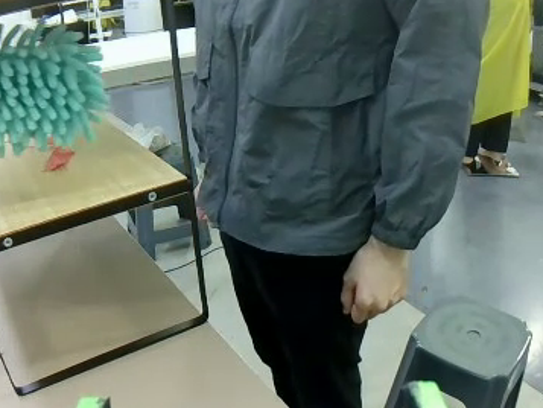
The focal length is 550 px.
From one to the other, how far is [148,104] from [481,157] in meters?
1.879

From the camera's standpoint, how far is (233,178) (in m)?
0.730

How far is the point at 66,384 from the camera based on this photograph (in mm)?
469

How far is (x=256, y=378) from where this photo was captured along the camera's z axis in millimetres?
480

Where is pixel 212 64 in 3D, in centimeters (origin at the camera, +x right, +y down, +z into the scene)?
(-7.8, -18.9, 72.4)

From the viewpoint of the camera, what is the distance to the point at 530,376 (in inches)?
59.27

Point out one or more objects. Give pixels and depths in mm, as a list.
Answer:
- grey jacket (342, 95): 606 mm
- dark stool (464, 353): 1116 mm

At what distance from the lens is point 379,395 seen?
57.38 inches

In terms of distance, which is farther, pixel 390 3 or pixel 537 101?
pixel 537 101

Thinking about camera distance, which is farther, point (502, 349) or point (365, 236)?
point (502, 349)

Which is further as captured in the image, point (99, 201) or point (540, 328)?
point (540, 328)

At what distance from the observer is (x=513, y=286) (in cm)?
194.3

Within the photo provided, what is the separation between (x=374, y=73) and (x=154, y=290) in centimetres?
35.0

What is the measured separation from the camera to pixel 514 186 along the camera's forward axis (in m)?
2.738

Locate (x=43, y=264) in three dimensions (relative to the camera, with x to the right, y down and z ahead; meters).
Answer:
(-0.296, 0.075, 0.666)

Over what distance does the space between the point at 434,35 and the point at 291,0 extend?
0.533 ft

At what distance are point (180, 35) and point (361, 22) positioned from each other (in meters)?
1.874

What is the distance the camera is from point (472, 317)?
1.225 metres
